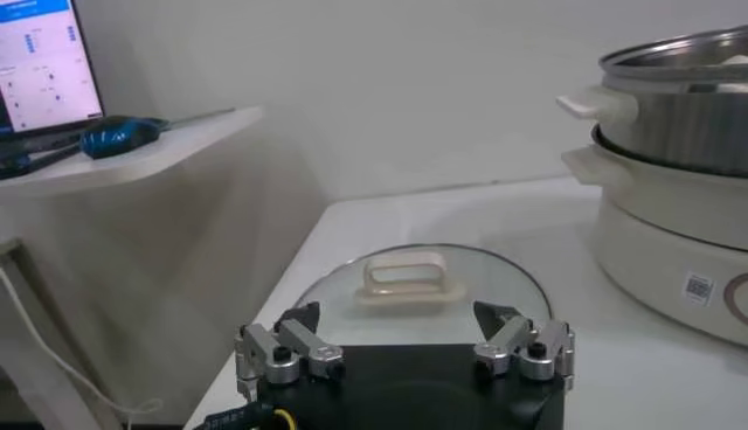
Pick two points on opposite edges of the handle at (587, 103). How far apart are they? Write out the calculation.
Actual span ≈ 6.9 cm
Opposite edges: (558, 103), (637, 103)
Span in the image = 637 - 558 = 79 px
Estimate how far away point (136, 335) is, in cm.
99.2
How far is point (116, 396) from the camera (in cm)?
111.2
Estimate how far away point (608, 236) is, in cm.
37.8
